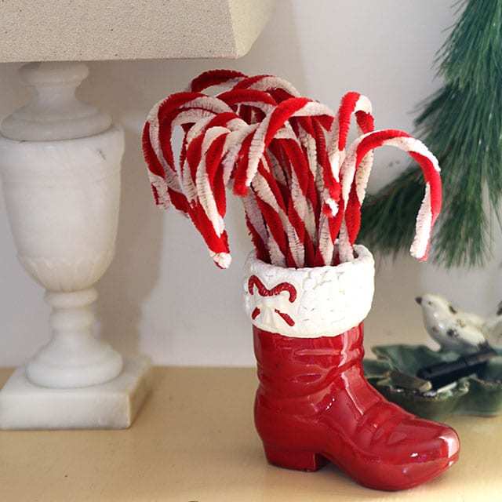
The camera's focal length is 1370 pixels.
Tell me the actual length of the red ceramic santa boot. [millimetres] 197
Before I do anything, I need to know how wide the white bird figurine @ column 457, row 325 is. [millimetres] 34
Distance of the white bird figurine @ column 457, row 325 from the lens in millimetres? 1129
